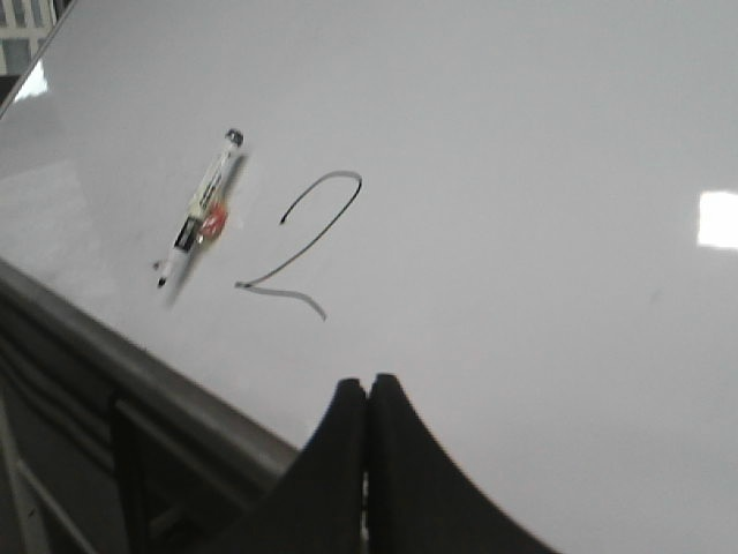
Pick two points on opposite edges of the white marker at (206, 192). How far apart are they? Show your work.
True size ≈ 14.1 cm
Edges: (163, 285), (236, 130)
Size in pixels = sqrt((236 - 163)^2 + (285 - 130)^2) = 171 px
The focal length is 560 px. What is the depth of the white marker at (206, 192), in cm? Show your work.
Distance = focal length * true size / size in pixels = 560 * 14.1 / 171 = 46.2 cm
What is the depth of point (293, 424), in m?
0.353
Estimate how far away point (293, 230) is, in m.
0.426
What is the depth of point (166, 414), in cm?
42.5
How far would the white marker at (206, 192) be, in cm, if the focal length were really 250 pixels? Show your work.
Distance = focal length * true size / size in pixels = 250 * 14.1 / 171 = 20.6 cm
